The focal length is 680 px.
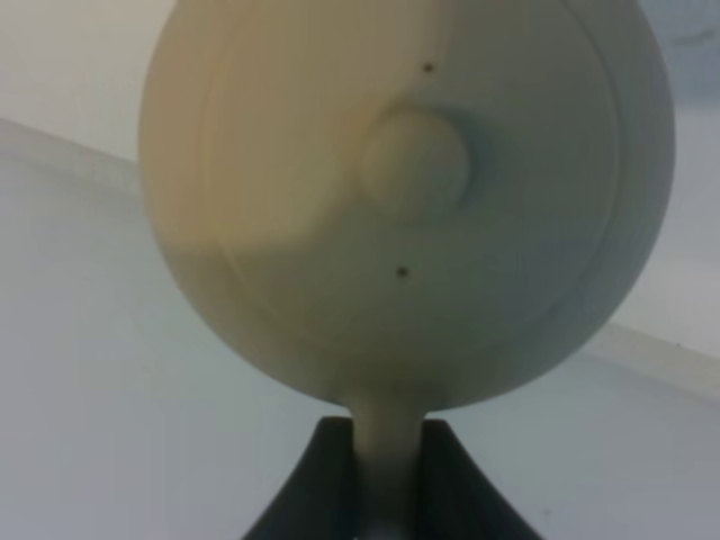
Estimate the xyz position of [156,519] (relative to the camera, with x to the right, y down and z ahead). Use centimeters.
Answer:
(-11.9, 14.9, 40.8)

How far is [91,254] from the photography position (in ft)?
1.486

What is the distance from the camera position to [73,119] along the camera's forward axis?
1.370ft

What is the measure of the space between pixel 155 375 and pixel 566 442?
25.0cm

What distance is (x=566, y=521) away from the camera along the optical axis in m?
0.385

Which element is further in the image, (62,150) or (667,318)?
(62,150)

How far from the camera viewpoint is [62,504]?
1.350ft

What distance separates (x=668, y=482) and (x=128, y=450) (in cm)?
31.4

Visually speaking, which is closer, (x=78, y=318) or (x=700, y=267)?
(x=700, y=267)

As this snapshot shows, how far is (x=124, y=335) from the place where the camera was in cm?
43.7

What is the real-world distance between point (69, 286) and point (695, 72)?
381 mm

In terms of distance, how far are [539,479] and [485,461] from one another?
0.031 m

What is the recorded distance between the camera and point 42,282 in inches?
17.69

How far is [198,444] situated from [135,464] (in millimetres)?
39

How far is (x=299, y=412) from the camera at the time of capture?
16.40 inches

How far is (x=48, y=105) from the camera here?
16.26 inches

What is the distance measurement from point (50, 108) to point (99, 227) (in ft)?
0.268

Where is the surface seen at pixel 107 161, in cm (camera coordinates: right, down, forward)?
(-16.4, -6.9, 45.0)

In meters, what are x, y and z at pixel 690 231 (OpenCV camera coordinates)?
(0.140, -0.015, 0.291)

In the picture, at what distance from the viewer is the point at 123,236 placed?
45.4cm
